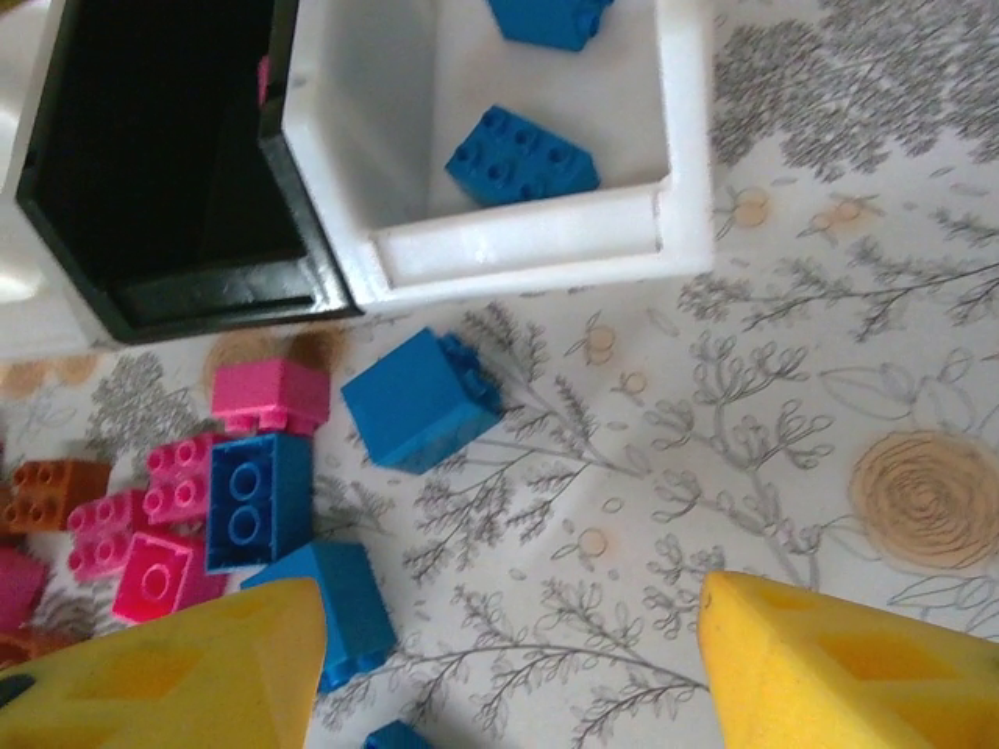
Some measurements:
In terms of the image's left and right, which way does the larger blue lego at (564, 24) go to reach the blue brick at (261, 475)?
Left

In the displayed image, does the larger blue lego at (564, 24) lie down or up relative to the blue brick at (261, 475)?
Up

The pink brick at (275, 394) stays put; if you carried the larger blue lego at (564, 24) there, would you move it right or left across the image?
Left

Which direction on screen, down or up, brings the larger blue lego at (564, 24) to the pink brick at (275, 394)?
Down

